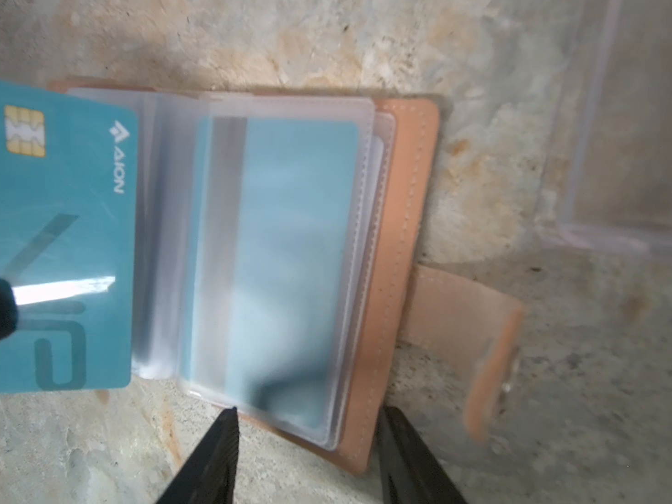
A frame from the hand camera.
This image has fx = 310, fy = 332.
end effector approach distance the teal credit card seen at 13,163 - 23 mm
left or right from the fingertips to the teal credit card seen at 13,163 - left
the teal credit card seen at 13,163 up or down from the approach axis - up
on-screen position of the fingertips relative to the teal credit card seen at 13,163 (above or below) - below
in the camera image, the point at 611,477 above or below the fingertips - below
